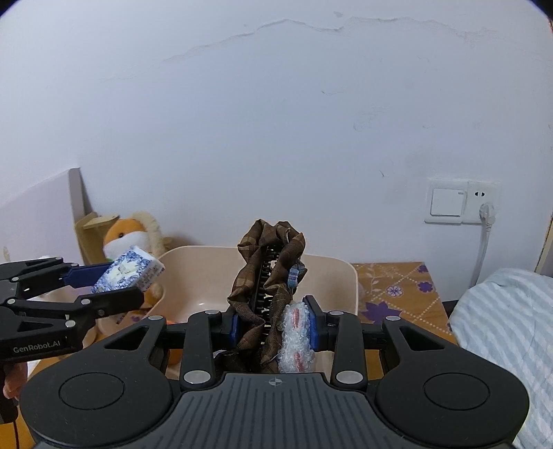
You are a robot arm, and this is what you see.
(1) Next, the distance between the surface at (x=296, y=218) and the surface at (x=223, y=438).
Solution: My estimate is 45.9 cm.
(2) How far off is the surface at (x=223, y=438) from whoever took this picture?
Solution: Depth: 3.8 cm.
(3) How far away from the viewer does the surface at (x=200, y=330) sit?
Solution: Estimated at 8.2 cm.
